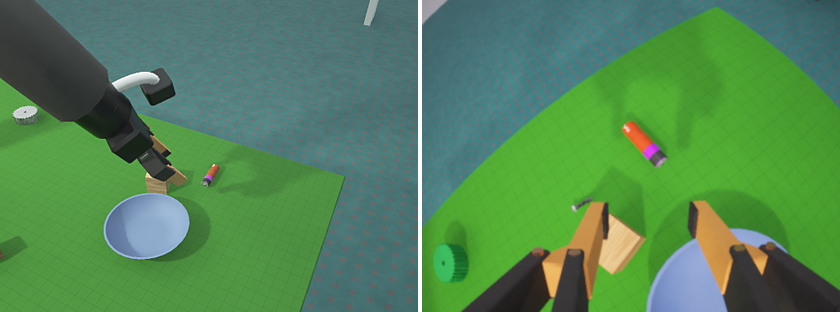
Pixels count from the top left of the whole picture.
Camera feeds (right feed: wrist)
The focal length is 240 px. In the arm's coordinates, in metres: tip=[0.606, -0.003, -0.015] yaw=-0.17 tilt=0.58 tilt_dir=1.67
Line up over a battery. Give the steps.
Battery: pixel (645, 144)
Where the gripper would land: (657, 224)
Error right in the image ≈ -0.007 m
Error up in the image ≈ 0.070 m
Image right, in the arm's axes = (cos(yaw), sin(yaw)) = (cos(-0.17), sin(-0.17)) = (0.986, -0.169)
Image up, in the arm's axes = (-sin(yaw), cos(yaw)) = (0.169, 0.986)
Move = error right * image right + error up * image up = -0.007 * (0.986, -0.169) + 0.070 * (0.169, 0.986) = (0.005, 0.070) m
Goal = tip + move = (0.606, -0.003) + (0.005, 0.070) = (0.611, 0.067) m
Length of the move = sqrt(0.005^2 + 0.070^2) = 0.070 m
Lined up to begin with (within 0.02 m)? 0.070 >= 0.02, so no
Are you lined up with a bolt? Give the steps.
Bolt: pixel (581, 204)
Where the gripper would land: (657, 224)
Error right in the image ≈ -0.068 m
Error up in the image ≈ 0.020 m
Image right, in the arm's axes = (cos(yaw), sin(yaw)) = (cos(-0.17), sin(-0.17)) = (0.986, -0.169)
Image up, in the arm's axes = (-sin(yaw), cos(yaw)) = (0.169, 0.986)
Move = error right * image right + error up * image up = -0.068 * (0.986, -0.169) + 0.020 * (0.169, 0.986) = (-0.064, 0.031) m
Goal = tip + move = (0.606, -0.003) + (-0.064, 0.031) = (0.542, 0.028) m
Length of the move = sqrt((-0.064)^2 + 0.031^2) = 0.071 m
Lined up (within 0.02 m)? 0.071 >= 0.02, so no
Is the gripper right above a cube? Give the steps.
Cube: pixel (619, 245)
Where the gripper would land: (657, 224)
Error right in the image ≈ -0.025 m
Error up in the image ≈ -0.018 m
Image right, in the arm's axes = (cos(yaw), sin(yaw)) = (cos(-0.17), sin(-0.17)) = (0.986, -0.169)
Image up, in the arm's axes = (-sin(yaw), cos(yaw)) = (0.169, 0.986)
Move = error right * image right + error up * image up = -0.025 * (0.986, -0.169) + (-0.018) * (0.169, 0.986) = (-0.028, -0.014) m
Goal = tip + move = (0.606, -0.003) + (-0.028, -0.014) = (0.578, -0.017) m
Length of the move = sqrt((-0.028)^2 + (-0.014)^2) = 0.031 m
Lined up (within 0.02 m)? 0.031 >= 0.02, so no
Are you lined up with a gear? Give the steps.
Gear: pixel (450, 263)
Where the gripper would land: (657, 224)
Error right in the image ≈ -0.227 m
Error up in the image ≈ -0.050 m
Image right, in the arm's axes = (cos(yaw), sin(yaw)) = (cos(-0.17), sin(-0.17)) = (0.986, -0.169)
Image up, in the arm's axes = (-sin(yaw), cos(yaw)) = (0.169, 0.986)
Move = error right * image right + error up * image up = -0.227 * (0.986, -0.169) + (-0.050) * (0.169, 0.986) = (-0.232, -0.011) m
Goal = tip + move = (0.606, -0.003) + (-0.232, -0.011) = (0.374, -0.014) m
Length of the move = sqrt((-0.232)^2 + (-0.011)^2) = 0.232 m
Lined up (within 0.02 m)? 0.232 >= 0.02, so no
